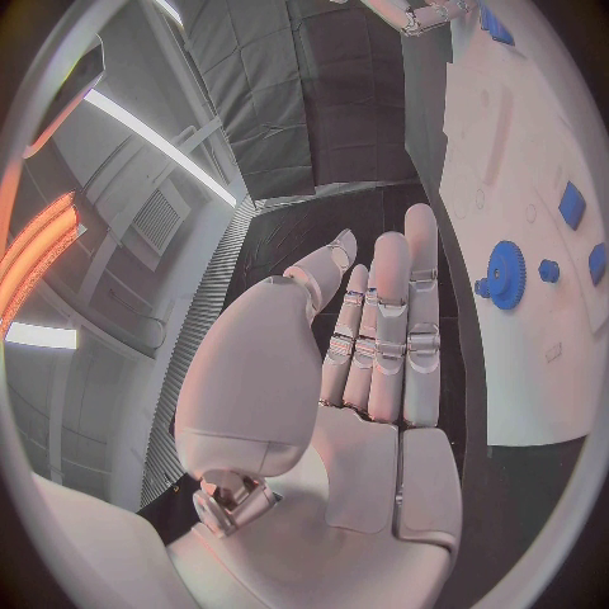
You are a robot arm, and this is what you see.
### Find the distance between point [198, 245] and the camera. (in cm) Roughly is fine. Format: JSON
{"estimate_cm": 168}

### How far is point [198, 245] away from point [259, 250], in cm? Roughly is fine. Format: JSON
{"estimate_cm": 105}

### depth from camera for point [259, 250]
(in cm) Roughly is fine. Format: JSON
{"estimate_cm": 116}

